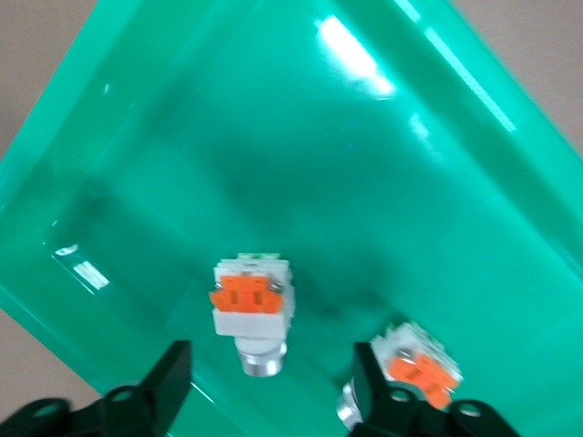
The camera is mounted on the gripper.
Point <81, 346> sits twenty-one centimetres from the camera.
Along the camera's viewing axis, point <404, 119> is sixteen centimetres out.
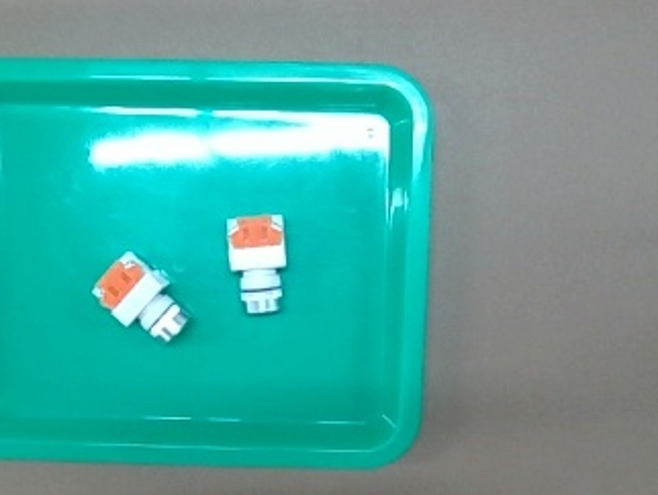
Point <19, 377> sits fifty-four centimetres from the camera.
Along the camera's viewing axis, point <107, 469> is fifty-four centimetres out.
